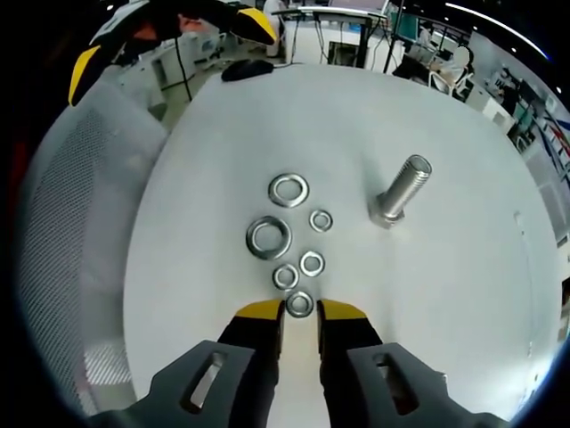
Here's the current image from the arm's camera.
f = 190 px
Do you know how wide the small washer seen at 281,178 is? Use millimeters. 35 millimeters
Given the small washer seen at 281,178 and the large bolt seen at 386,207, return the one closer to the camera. The large bolt
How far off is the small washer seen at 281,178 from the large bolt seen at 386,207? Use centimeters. 9.5 centimeters
